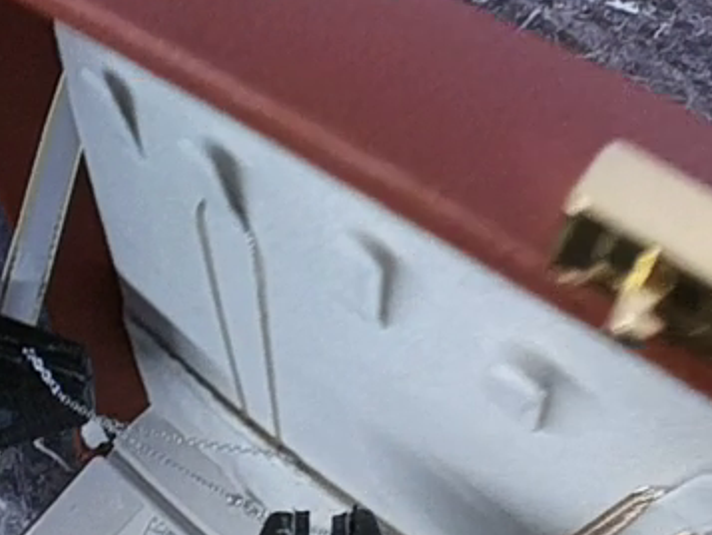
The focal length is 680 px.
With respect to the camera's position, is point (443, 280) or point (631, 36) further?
point (631, 36)

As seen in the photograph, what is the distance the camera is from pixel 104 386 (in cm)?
18.6

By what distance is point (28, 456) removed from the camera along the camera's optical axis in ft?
0.869

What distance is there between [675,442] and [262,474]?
0.390 feet

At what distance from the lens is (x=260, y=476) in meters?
0.167

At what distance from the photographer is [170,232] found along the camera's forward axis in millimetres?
121

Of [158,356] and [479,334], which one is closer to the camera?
[479,334]

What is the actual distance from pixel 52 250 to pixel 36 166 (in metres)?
0.022

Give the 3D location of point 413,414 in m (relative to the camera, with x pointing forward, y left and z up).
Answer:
(0.101, -0.009, -0.022)

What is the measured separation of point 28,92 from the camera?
10.9 cm

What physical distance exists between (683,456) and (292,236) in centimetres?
5.8

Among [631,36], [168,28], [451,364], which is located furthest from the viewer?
[631,36]

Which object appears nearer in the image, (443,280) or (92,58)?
(443,280)

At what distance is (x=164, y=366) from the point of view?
0.171 metres

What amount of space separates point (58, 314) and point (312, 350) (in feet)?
0.251

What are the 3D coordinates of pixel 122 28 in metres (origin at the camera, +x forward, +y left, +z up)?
(0.061, 0.023, 0.023)

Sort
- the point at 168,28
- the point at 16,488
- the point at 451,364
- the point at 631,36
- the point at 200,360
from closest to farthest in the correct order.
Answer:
the point at 168,28 → the point at 451,364 → the point at 200,360 → the point at 16,488 → the point at 631,36

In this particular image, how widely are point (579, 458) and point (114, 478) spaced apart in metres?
0.176

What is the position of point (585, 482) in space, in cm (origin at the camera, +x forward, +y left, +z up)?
(8.4, -3.0, -2.8)

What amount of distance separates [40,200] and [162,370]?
0.065 meters

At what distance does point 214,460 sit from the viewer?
0.624 feet

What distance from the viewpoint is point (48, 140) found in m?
0.117

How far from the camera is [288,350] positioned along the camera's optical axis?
116 mm
